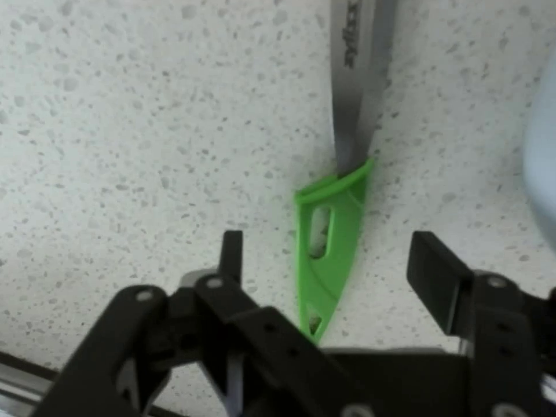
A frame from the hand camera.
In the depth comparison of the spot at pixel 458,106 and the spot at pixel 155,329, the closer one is the spot at pixel 155,329.
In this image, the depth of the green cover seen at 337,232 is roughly 17.6 centimeters.
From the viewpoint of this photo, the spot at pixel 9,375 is 19.1 centimeters away.
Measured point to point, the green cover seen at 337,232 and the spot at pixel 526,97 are 8.4 centimeters apart.
